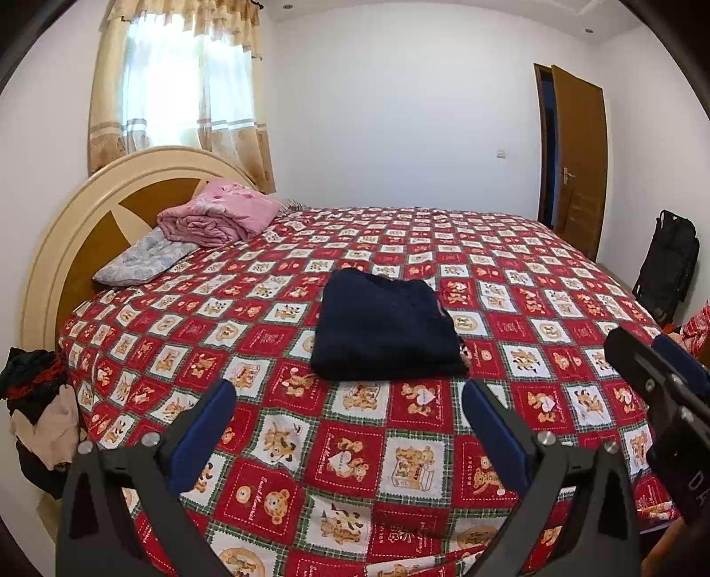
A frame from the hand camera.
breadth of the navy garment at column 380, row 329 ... 214 mm.
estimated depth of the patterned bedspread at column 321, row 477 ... 271 mm.
